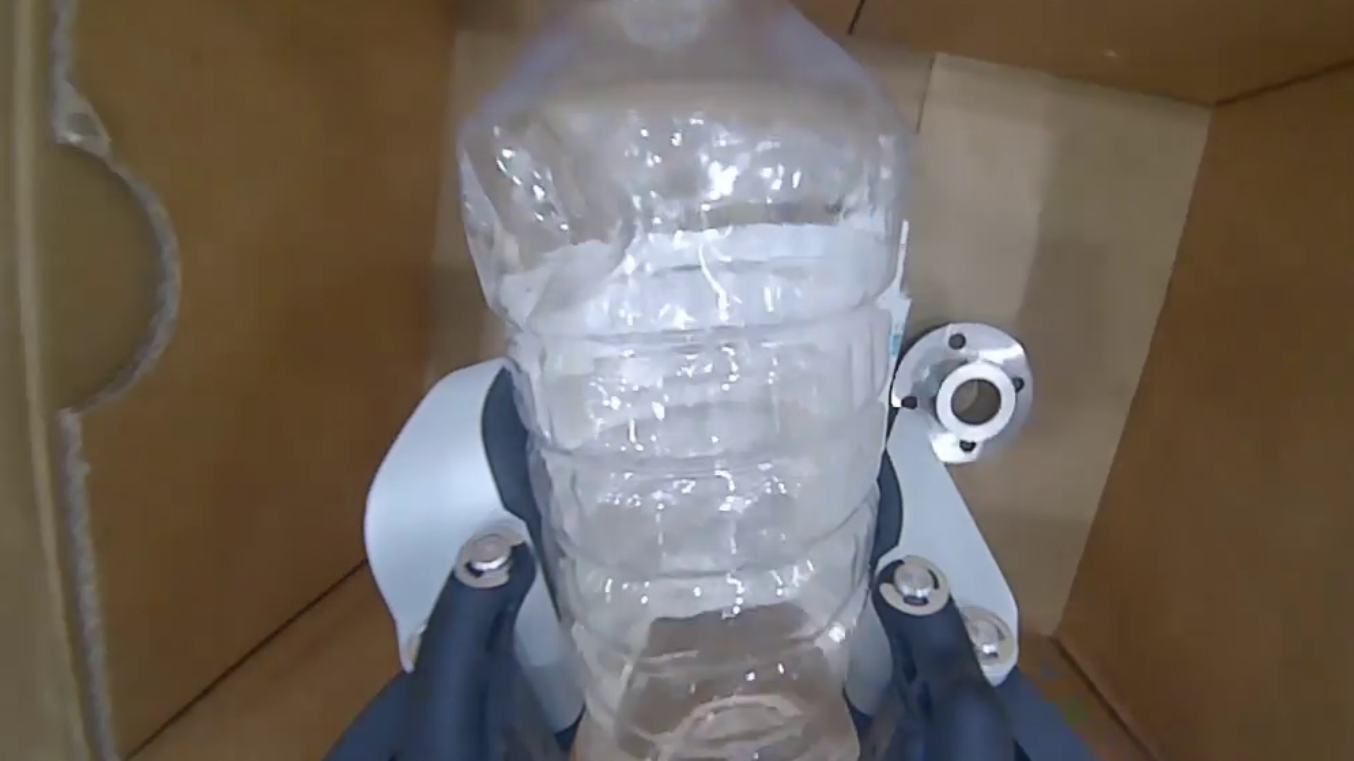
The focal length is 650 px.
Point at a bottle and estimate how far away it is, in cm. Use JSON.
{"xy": [685, 176], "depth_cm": 7.7}
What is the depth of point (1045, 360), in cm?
26.1
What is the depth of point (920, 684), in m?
0.077
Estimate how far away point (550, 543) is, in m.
0.100
